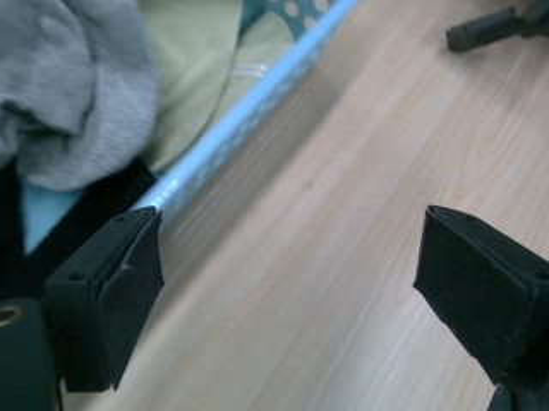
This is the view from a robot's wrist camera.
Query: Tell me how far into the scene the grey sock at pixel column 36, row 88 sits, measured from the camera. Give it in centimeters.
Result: 15.3 centimeters from the camera.
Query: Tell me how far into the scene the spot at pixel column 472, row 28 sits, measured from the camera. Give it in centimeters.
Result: 25.6 centimeters from the camera.
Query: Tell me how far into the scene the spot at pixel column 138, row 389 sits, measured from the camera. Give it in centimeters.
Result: 16.5 centimeters from the camera.
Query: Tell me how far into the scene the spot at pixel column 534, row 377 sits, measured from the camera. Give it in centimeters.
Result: 7.1 centimeters from the camera.
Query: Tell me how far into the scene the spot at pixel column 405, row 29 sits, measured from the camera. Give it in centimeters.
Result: 27.0 centimeters from the camera.
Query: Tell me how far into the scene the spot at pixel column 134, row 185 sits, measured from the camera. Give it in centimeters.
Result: 16.9 centimeters from the camera.
